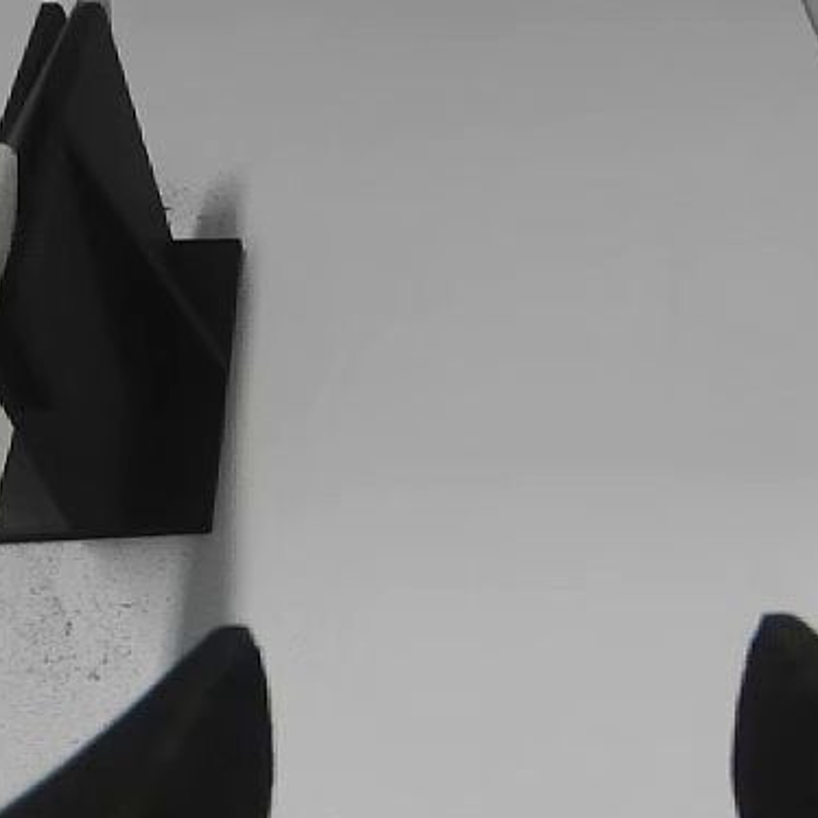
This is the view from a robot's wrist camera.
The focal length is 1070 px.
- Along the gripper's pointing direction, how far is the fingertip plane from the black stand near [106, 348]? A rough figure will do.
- 0.26 m
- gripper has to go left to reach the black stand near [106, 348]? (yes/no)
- Yes
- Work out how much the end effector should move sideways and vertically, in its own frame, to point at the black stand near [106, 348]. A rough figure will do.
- Left by 0.13 m, down by 0.04 m
